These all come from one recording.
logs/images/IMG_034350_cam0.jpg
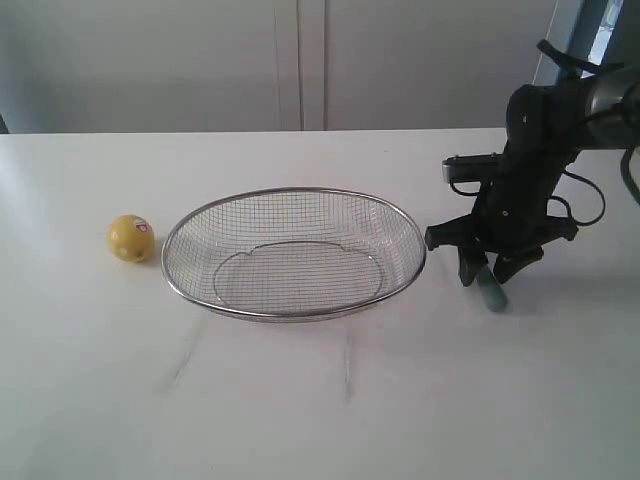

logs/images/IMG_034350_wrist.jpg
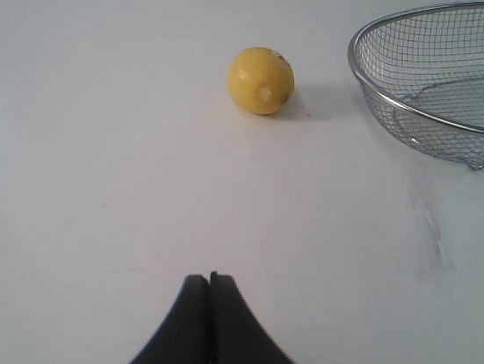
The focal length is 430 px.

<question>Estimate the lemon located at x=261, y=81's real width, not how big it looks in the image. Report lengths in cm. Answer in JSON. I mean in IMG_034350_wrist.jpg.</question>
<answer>{"result_cm": 5.7}</answer>
